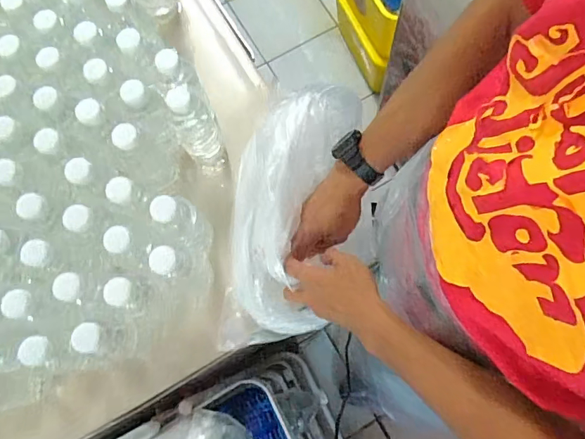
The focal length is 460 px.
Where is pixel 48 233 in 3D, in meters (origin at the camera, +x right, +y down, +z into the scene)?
(-0.308, 0.017, 0.589)

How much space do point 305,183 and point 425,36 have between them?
49.7 centimetres

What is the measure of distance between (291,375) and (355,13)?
1.10 meters

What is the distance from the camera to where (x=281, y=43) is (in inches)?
73.25

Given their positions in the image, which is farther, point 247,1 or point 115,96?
point 247,1

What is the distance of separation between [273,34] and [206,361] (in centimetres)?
150.7

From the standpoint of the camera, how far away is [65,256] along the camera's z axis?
60.1 centimetres

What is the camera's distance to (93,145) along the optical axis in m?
0.64

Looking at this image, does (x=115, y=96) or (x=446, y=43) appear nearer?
(x=446, y=43)

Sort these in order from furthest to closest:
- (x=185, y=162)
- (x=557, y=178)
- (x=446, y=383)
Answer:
(x=185, y=162), (x=446, y=383), (x=557, y=178)

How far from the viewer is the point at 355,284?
19.66 inches

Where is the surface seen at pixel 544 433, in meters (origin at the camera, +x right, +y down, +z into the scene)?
(0.199, 0.169, 0.354)

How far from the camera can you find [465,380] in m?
0.41

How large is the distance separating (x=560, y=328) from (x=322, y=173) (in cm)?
37.6

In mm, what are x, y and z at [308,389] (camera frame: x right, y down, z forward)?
(44, 465, 1249)

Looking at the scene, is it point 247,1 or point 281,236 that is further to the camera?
point 247,1

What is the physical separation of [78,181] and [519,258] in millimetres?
503

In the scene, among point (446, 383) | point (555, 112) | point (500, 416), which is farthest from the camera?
point (446, 383)

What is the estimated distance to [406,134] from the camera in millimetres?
507

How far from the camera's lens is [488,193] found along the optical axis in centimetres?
30.1

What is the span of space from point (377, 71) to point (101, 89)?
1079mm

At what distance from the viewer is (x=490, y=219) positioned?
30.8 cm

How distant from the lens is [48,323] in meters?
0.57
